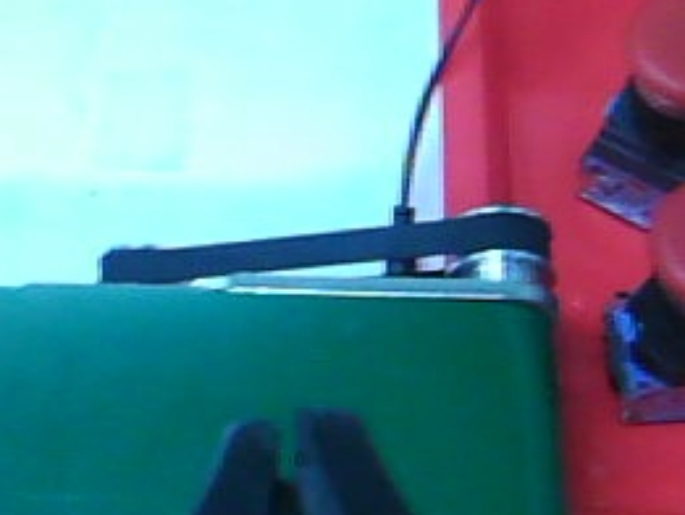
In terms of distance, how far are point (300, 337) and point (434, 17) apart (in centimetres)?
17.7

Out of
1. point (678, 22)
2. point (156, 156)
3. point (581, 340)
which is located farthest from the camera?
point (156, 156)

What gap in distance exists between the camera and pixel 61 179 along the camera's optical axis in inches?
15.94

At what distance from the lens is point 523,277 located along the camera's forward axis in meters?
0.31

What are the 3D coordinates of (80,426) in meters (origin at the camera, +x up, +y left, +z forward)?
(-0.038, 0.059, 0.291)

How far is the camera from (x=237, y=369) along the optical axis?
29.7 cm

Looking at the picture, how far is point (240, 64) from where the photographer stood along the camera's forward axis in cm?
42.9

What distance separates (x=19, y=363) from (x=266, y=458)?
20.2 cm

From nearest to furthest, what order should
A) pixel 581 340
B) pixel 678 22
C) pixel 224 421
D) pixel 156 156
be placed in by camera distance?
pixel 224 421
pixel 678 22
pixel 581 340
pixel 156 156

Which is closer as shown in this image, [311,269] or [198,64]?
[311,269]

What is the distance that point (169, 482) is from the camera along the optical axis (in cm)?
28.5

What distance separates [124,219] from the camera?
15.68 inches

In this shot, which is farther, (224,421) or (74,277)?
(74,277)

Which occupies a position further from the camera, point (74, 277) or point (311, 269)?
point (74, 277)

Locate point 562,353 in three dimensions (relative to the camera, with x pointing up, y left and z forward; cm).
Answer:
(-2.7, -6.2, 37.4)

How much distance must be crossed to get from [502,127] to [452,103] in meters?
0.03

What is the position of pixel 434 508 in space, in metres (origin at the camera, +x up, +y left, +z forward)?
(-0.054, -0.020, 0.284)

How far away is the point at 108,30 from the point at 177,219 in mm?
81

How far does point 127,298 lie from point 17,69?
0.501ft

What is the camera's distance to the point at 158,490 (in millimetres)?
284

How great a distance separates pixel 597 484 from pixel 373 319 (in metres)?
0.09

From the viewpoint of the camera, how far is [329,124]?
0.42 m

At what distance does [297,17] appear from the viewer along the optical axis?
17.33 inches
